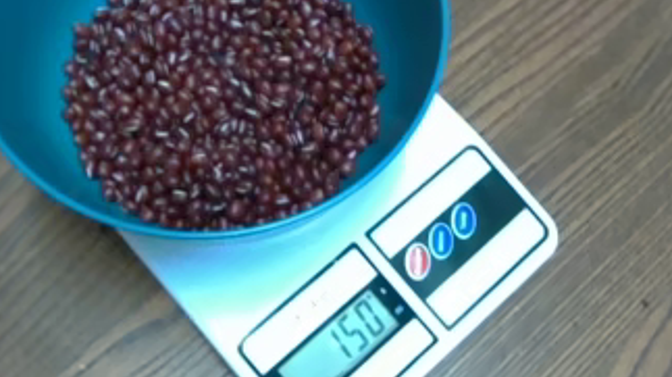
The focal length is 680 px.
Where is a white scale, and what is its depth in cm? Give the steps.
Location: (333, 303)
Edge pixels: (220, 353), (479, 137)
Size in pixels = √((479 − 220)² + (353 − 137)²) = 337 px
Real size ≈ 15.1 cm
Distance from the camera = focal length × real size ÷ size in pixels = 680 × 15.1 ÷ 337 = 30.5 cm
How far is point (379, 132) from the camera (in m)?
0.275
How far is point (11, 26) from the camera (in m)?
0.251
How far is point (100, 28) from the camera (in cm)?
28.5
